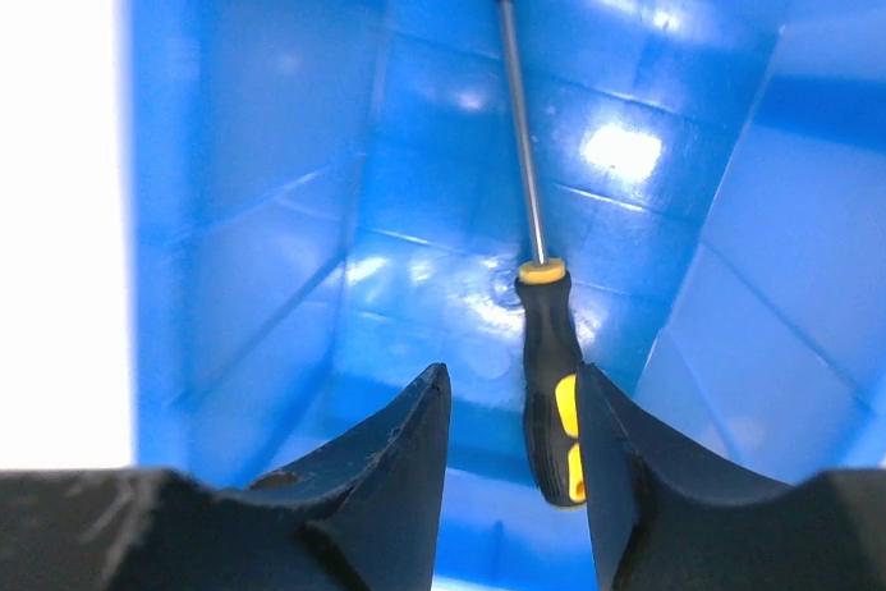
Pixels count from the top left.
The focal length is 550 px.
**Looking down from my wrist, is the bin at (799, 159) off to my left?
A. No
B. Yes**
A

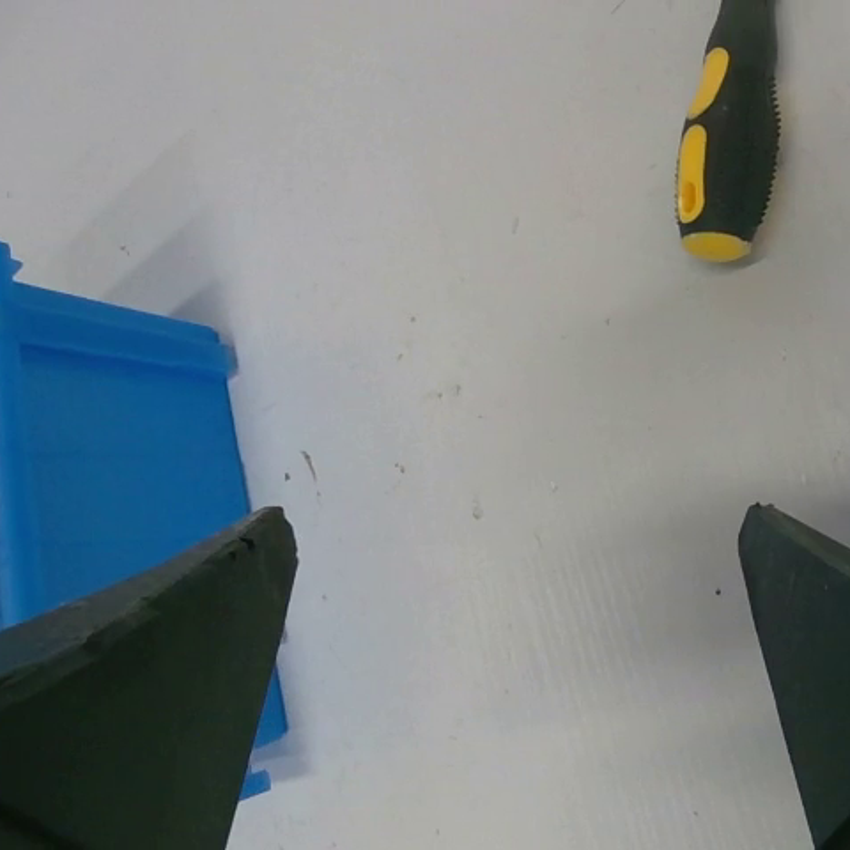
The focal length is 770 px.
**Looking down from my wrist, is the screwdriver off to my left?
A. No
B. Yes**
A

